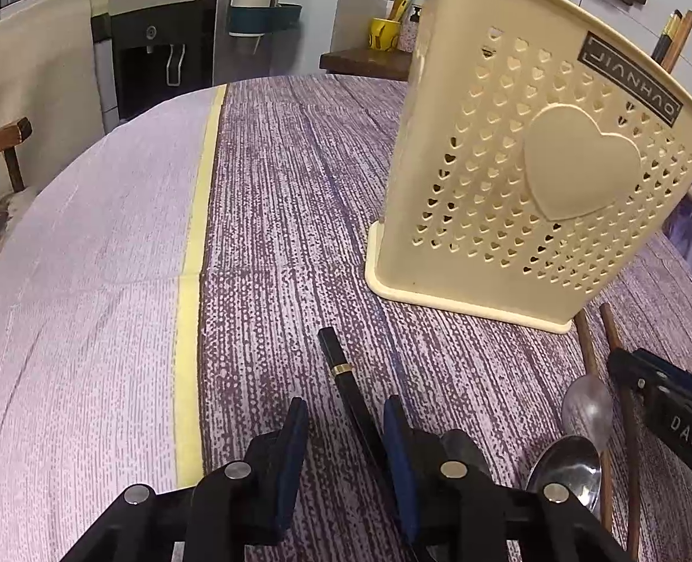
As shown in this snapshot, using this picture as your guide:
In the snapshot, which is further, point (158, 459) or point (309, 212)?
point (309, 212)

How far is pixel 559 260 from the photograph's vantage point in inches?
5.54

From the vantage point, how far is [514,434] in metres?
0.130

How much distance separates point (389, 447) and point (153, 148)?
296 mm

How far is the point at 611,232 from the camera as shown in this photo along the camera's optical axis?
12.3 cm

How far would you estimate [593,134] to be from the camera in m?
0.092

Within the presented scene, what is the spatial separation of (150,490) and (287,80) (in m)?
0.501

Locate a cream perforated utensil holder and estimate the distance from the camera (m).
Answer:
(523, 178), 0.114 m

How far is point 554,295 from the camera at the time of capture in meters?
0.159

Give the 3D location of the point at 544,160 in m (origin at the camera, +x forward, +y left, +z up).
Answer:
(0.106, -0.072, 0.046)

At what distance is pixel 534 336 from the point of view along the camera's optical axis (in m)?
0.172

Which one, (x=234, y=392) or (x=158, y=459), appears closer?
(x=158, y=459)

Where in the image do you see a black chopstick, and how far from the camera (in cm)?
(344,384), 13.3 cm

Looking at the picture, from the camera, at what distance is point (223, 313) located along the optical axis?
0.151m

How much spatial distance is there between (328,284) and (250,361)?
0.191 feet

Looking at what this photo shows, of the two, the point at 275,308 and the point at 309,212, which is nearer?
the point at 275,308

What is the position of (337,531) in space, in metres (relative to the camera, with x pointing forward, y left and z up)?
(0.096, 0.003, -0.086)

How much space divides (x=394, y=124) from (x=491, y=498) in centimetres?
36.4

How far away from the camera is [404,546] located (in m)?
0.094
